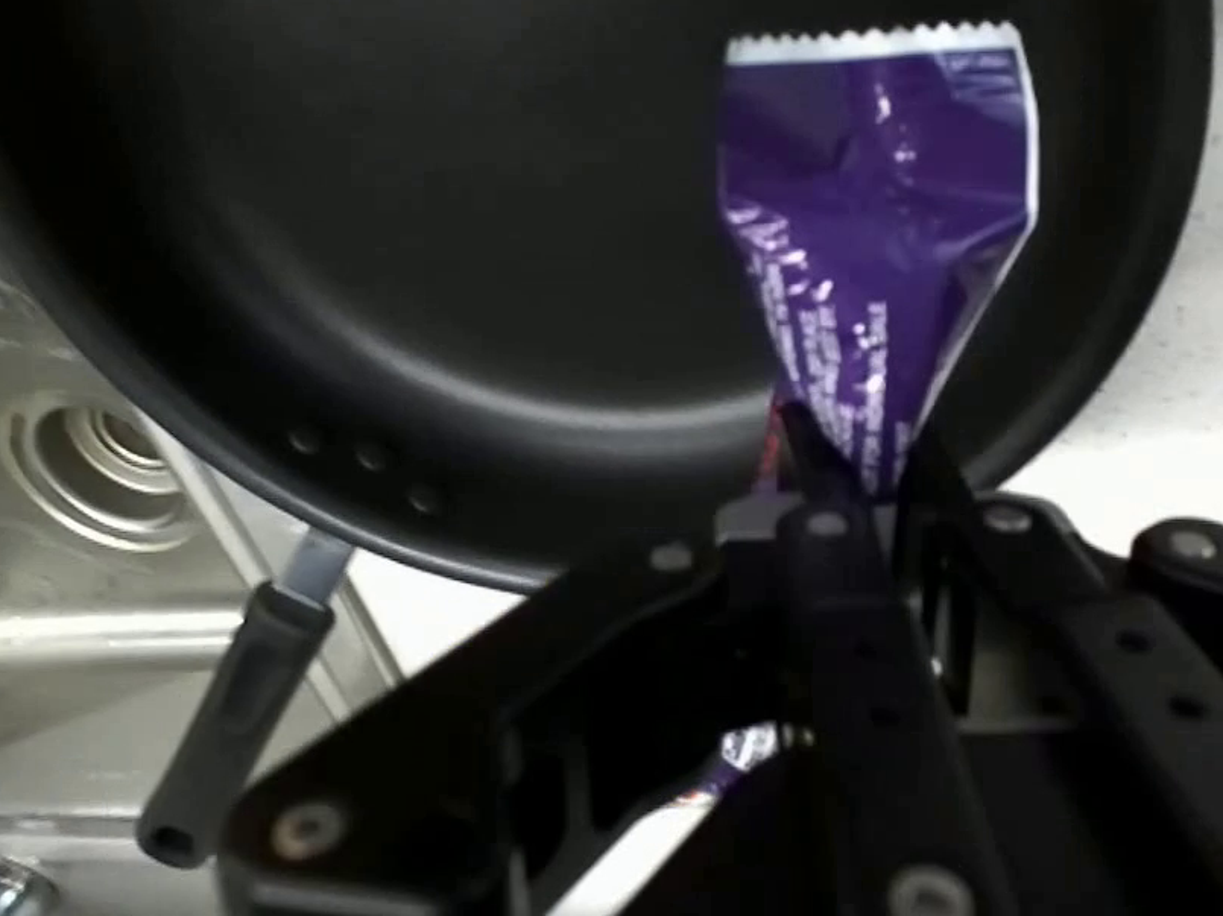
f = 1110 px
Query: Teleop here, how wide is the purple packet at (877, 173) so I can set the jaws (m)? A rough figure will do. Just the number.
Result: 0.04
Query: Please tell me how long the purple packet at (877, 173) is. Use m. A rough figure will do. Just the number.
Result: 0.06
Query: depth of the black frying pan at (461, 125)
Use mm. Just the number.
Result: 302
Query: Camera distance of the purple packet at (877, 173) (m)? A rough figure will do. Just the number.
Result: 0.15
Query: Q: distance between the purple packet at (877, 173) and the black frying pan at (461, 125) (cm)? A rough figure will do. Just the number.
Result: 18
